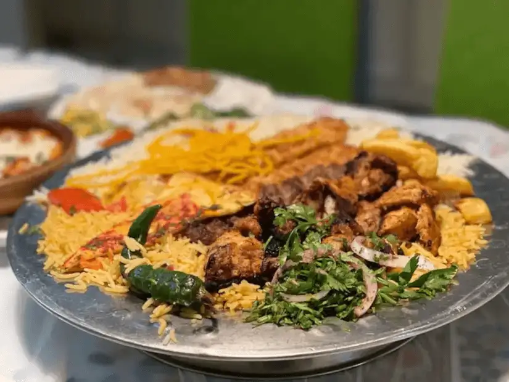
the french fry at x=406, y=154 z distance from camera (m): 0.88
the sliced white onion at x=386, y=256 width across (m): 0.01
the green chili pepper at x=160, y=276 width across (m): 0.03
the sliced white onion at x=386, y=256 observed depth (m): 0.74
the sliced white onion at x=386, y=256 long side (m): 0.07
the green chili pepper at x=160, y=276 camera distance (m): 0.73
